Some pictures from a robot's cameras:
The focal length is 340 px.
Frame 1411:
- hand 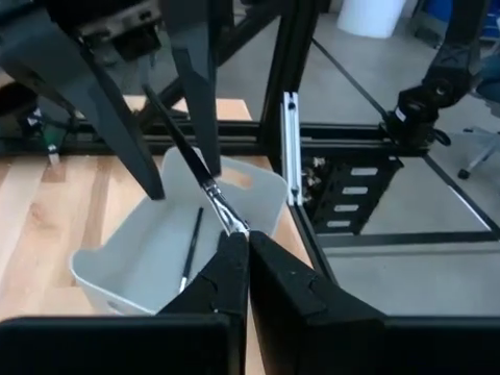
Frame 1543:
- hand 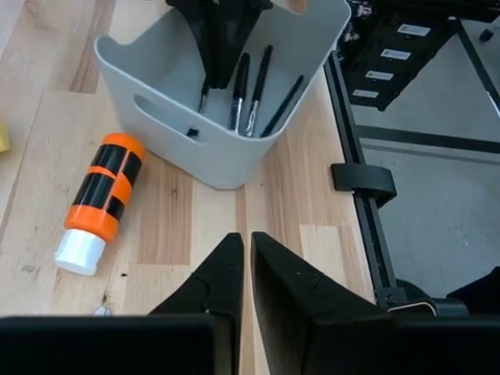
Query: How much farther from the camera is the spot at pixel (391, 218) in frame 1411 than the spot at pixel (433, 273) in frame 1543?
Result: 50.7 cm
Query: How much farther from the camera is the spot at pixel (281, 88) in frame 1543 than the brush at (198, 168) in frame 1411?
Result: 19.7 cm
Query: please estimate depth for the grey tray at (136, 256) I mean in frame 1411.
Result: 33.8 cm
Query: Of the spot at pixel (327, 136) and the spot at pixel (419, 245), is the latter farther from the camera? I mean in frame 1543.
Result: yes
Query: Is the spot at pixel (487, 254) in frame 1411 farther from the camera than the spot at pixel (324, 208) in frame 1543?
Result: yes
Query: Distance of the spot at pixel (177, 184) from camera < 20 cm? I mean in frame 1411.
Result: no
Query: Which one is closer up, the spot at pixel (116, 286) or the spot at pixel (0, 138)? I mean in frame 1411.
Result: the spot at pixel (116, 286)
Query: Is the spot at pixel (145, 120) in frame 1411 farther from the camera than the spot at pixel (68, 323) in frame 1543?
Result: yes
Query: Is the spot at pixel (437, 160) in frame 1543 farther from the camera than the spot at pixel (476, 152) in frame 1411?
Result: no
